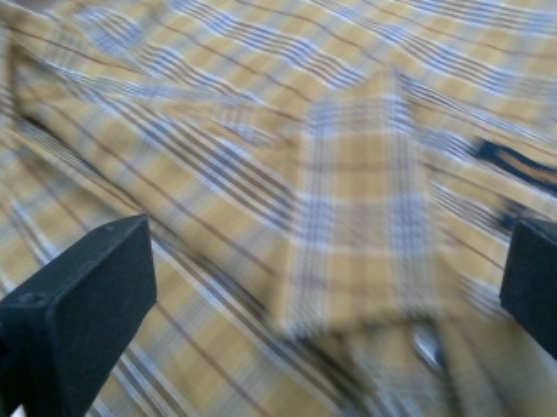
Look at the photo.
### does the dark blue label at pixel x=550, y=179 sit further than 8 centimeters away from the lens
yes

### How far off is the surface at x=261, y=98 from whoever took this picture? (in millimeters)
196 millimeters

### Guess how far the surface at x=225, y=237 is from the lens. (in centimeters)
15 centimeters

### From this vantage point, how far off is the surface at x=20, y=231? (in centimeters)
17 centimeters

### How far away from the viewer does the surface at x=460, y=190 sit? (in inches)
6 inches

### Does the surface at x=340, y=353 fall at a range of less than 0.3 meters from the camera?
yes

